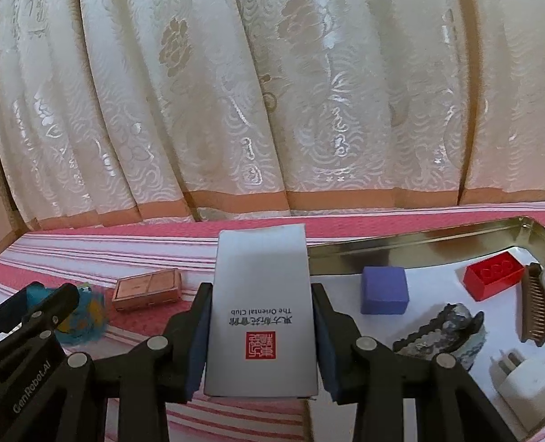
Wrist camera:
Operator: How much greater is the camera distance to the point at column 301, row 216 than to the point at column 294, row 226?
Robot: 27.2 cm.
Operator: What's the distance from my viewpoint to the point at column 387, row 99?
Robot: 30.5 cm.
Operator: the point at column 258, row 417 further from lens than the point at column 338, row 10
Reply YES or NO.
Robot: NO.
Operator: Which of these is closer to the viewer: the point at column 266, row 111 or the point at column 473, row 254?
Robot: The point at column 473, row 254.
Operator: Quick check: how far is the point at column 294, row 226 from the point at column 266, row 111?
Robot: 25.6 cm.
